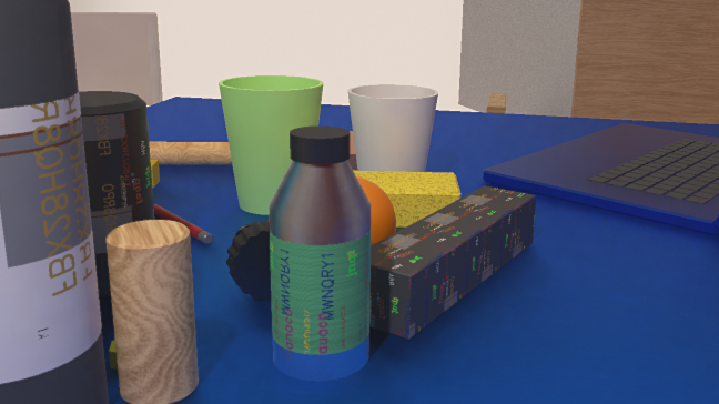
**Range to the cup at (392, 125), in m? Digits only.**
0.641

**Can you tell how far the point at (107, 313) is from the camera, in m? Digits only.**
0.453

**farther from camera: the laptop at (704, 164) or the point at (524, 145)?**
point at (524, 145)

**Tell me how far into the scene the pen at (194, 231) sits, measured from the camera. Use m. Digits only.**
0.569

